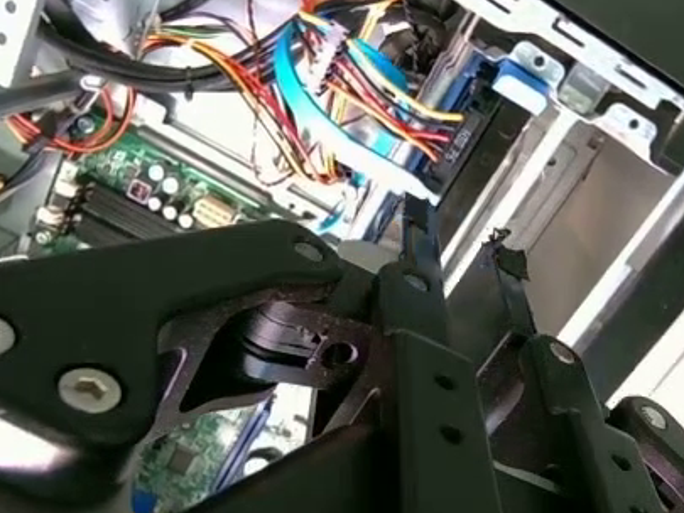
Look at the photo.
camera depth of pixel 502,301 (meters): 0.14
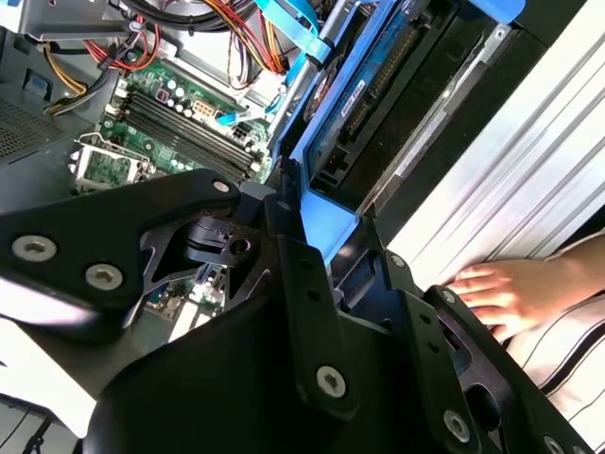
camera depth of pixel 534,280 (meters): 0.43
